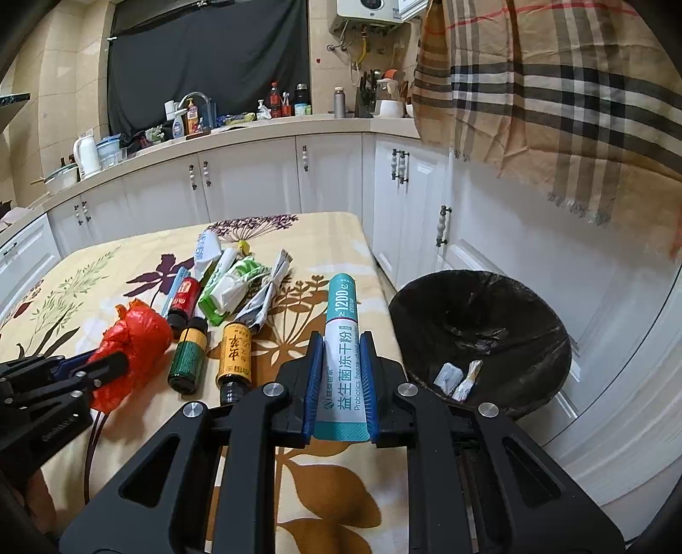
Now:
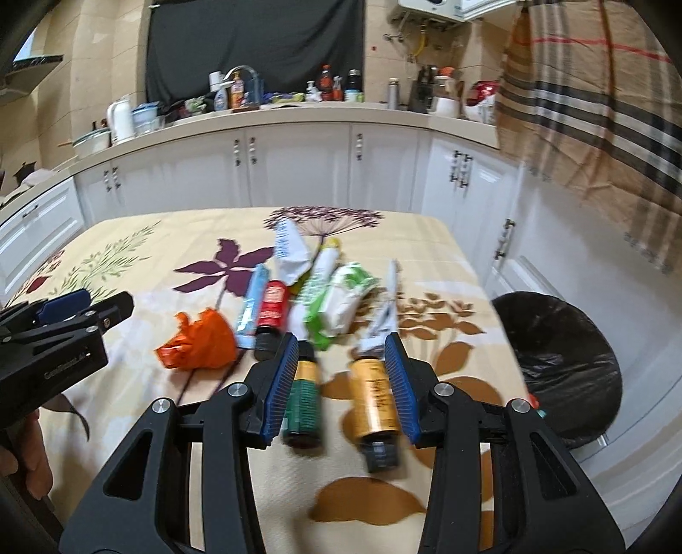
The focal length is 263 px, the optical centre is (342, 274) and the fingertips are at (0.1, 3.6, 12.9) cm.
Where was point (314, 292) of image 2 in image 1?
[213, 283]
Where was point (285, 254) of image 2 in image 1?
[200, 257]
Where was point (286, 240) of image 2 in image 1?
[202, 247]
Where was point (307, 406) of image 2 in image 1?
[188, 359]
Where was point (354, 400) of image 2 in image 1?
[221, 356]
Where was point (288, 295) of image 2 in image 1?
[198, 288]
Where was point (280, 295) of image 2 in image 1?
[188, 287]
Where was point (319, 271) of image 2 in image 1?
[219, 266]
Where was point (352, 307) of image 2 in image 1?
[238, 290]
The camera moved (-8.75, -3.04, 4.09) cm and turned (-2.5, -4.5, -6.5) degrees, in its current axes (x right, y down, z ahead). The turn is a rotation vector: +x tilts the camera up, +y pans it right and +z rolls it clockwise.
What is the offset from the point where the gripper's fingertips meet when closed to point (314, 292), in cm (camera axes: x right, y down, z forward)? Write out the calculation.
Same point in image 1: (213, 283)
Lens distortion: too large to triangulate
Estimated depth ≈ 21.1 cm
Right of the camera = (x - centre x) * depth / focal length = (314 - 342) * 21.1 / 263 = -2.2 cm
Down from the camera = (y - centre y) * depth / focal length = (292 - 274) * 21.1 / 263 = 1.4 cm
Offset = (right, down, depth) - fingertips = (-2.2, 1.4, 21.1) - (0.1, 3.6, 12.9) = (-2.3, -2.2, 8.2) cm
Would the fingertips close on that exact spot? no
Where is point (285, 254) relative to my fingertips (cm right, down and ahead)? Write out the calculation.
Same point in image 1: (200, 257)
Lens distortion: too large to triangulate
Estimated depth ≈ 24.5 cm
Right of the camera = (x - centre x) * depth / focal length = (285 - 342) * 24.5 / 263 = -5.3 cm
Down from the camera = (y - centre y) * depth / focal length = (254 - 274) * 24.5 / 263 = -1.9 cm
Offset = (right, down, depth) - fingertips = (-5.3, -1.9, 24.5) - (0.1, 3.6, 12.9) = (-5.4, -5.5, 11.6) cm
Would the fingertips close on that exact spot? no
